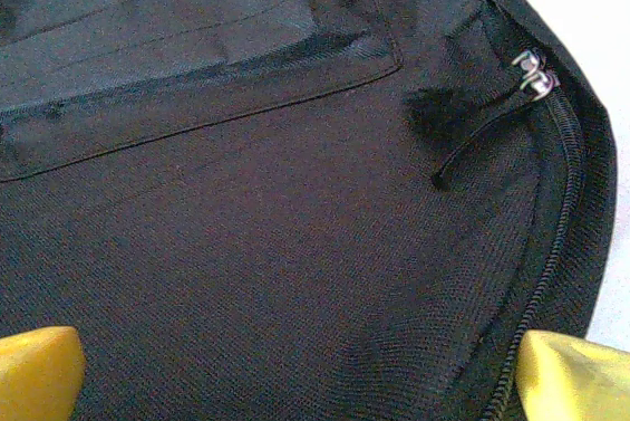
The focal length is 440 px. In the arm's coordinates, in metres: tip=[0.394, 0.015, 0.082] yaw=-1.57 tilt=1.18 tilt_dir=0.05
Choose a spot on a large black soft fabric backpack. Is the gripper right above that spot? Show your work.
Large black soft fabric backpack: pixel (299, 165)
Spot straight below the gripper: (319, 415)
Offset right in the picture: about -0.006 m
Offset up in the picture: about 0.104 m
Picture right, in the arm's axes = (cos(yaw), sin(yaw)) = (cos(-1.57), sin(-1.57)) = (0.001, -1.000)
Picture up, in the arm's axes = (-sin(yaw), cos(yaw)) = (1.000, 0.001)
Move = offset right * picture right + offset up * picture up = -0.006 * (0.001, -1.000) + 0.104 * (1.000, 0.001) = (0.104, 0.006) m
New position = tip + move = (0.394, 0.015) + (0.104, 0.006) = (0.498, 0.021) m
Length of the move = sqrt(0.104^2 + 0.006^2) = 0.104 m
Lined up (within 0.02 m)? 0.104 >= 0.02, so no
